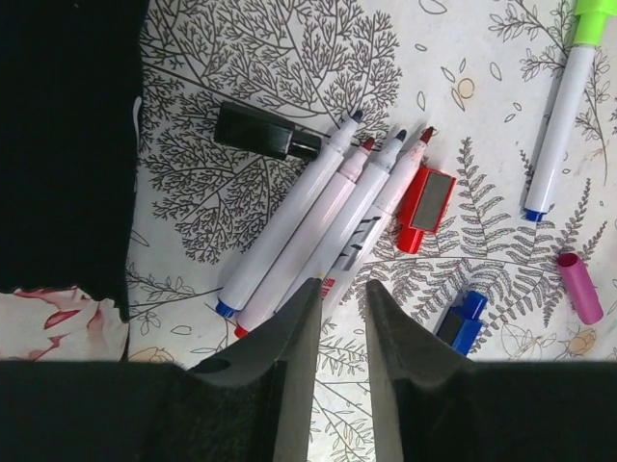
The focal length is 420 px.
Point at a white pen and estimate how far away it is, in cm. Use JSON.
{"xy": [267, 247], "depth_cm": 14.5}
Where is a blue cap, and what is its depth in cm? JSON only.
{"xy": [533, 216], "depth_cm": 18.1}
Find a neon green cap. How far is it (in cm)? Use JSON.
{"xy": [587, 29], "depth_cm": 15.7}
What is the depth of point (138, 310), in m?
0.146
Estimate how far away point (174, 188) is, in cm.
13.6
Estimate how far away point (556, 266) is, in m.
0.203
